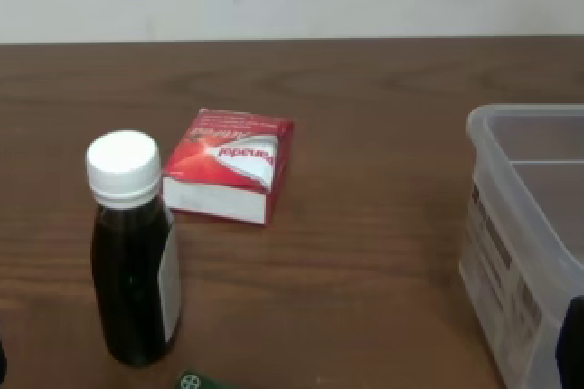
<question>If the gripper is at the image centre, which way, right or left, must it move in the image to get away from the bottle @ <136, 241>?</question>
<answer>Right.</answer>
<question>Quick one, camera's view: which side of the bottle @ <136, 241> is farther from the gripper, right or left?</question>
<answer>Left.</answer>
